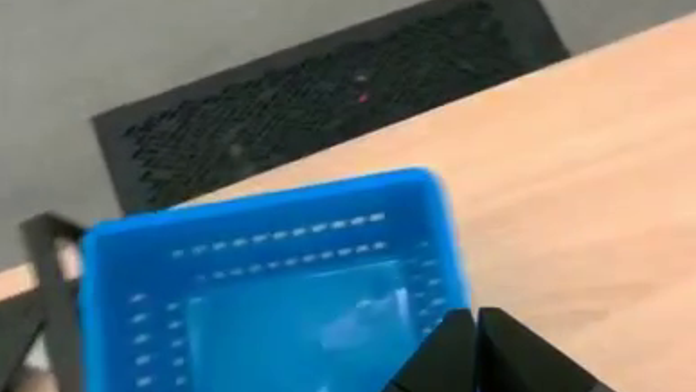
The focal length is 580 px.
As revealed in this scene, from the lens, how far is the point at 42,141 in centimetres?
139.8

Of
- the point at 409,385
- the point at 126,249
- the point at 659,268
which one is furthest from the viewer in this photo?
the point at 659,268

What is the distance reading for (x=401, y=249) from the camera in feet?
0.71

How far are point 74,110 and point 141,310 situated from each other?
1350mm

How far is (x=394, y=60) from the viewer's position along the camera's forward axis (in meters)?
0.78

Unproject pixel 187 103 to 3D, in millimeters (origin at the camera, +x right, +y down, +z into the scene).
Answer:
(-196, -114, 766)

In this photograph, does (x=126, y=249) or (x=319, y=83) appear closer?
(x=126, y=249)

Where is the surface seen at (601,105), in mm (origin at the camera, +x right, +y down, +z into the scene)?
(122, -44, 270)

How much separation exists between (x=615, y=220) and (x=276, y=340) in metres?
0.16

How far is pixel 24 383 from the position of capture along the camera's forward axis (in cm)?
38.6

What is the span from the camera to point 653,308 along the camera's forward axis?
238 millimetres

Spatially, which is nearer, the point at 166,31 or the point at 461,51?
the point at 461,51

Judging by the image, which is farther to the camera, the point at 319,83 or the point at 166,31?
the point at 166,31

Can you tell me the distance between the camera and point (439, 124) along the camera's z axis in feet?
0.88

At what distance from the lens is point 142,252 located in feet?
0.65

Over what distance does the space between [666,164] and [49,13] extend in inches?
61.58

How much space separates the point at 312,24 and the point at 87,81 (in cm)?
53.6

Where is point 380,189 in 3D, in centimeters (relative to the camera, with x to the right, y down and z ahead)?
(1.1, -0.2, 18.7)

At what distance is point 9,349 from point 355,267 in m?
0.26

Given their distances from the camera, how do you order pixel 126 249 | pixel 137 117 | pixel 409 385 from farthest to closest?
pixel 137 117
pixel 126 249
pixel 409 385

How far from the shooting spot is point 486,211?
254 millimetres

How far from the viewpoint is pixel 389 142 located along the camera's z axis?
0.27m

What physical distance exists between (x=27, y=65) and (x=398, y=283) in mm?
1490
